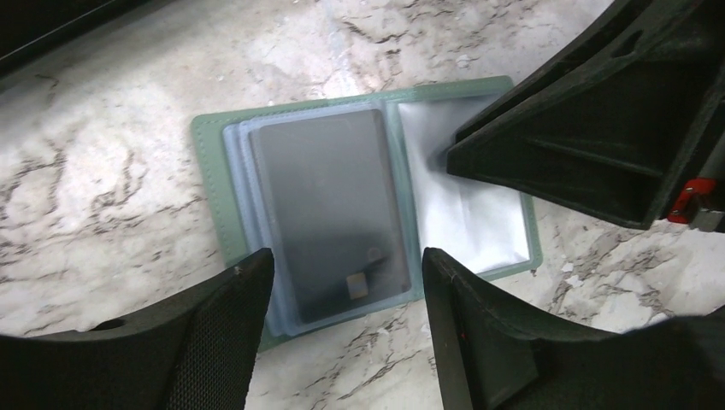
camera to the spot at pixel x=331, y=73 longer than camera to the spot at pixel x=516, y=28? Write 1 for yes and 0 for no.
0

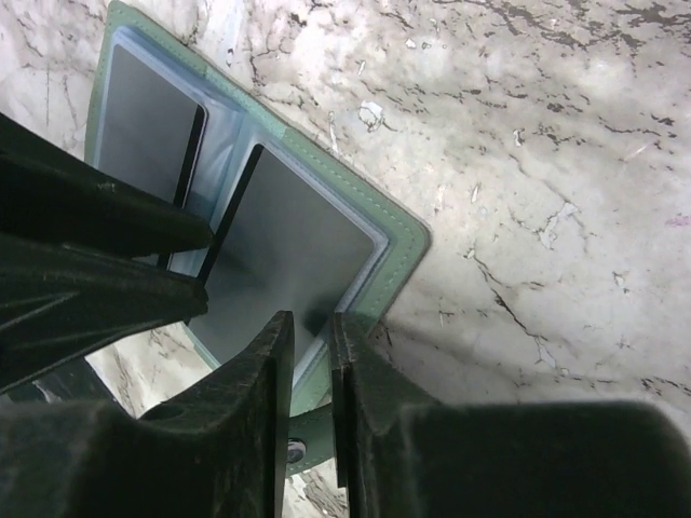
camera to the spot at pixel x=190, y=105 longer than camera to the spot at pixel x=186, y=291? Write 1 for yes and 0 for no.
1

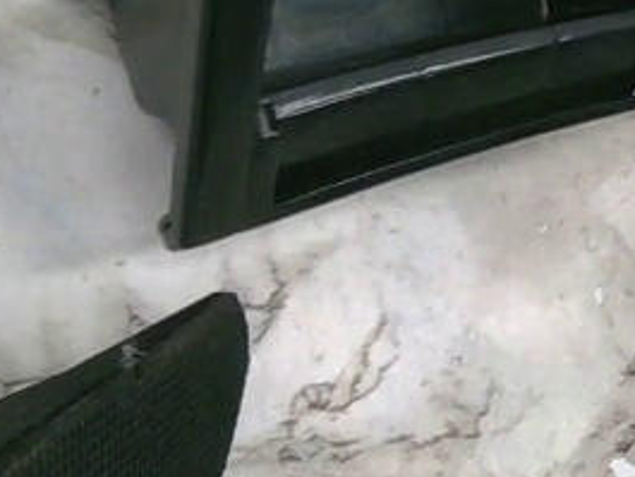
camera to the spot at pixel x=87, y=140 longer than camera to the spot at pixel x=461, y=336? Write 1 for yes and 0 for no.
0

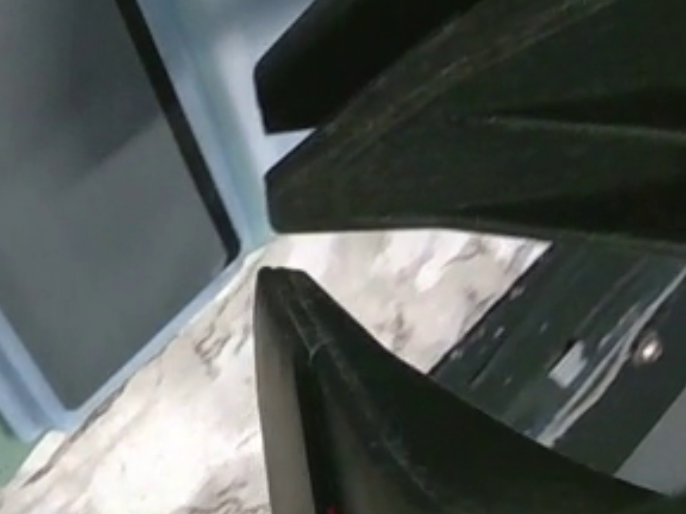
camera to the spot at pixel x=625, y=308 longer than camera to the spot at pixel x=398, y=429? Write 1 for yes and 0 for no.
1

